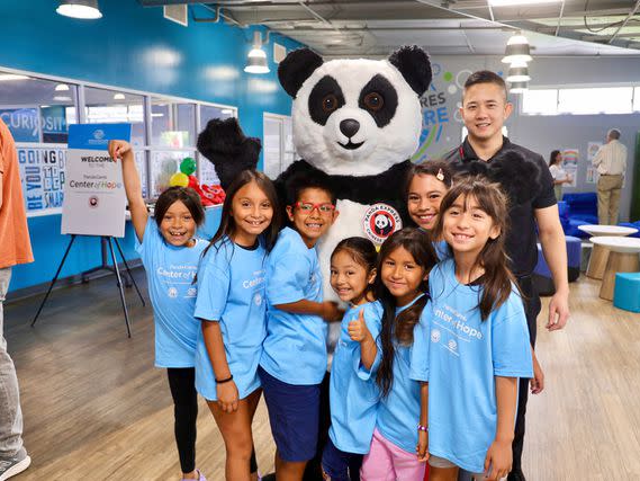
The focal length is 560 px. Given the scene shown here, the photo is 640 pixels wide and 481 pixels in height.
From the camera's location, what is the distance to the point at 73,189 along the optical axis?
4303 millimetres

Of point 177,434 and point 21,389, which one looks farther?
point 21,389

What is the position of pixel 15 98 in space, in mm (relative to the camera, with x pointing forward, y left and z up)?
(5045, 2761, 1283)

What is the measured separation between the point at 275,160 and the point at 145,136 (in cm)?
424

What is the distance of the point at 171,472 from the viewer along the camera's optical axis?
7.21ft

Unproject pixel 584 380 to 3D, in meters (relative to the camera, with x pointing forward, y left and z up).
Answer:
(3.24, -1.54, -0.82)

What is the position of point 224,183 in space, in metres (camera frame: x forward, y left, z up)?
(1.80, 0.31, 0.19)

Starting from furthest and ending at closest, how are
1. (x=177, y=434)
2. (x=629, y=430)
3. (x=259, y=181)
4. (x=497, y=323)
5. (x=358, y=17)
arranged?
(x=358, y=17) > (x=629, y=430) > (x=177, y=434) > (x=259, y=181) > (x=497, y=323)

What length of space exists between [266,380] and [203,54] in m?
6.65

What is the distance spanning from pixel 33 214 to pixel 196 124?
300cm

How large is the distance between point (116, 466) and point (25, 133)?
361 cm

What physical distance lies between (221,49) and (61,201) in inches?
147

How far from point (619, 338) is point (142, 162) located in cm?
500

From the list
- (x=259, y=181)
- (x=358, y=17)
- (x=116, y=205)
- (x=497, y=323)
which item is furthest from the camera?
(x=358, y=17)

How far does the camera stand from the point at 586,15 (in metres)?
6.23

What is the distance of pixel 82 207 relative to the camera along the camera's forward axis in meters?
4.31

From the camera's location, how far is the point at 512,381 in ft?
4.23

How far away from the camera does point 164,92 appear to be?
657 centimetres

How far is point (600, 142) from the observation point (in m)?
10.5

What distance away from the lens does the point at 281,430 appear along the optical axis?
1.54 meters

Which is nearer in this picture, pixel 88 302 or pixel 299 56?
pixel 299 56

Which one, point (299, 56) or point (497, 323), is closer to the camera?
point (497, 323)

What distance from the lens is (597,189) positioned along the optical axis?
9164 mm
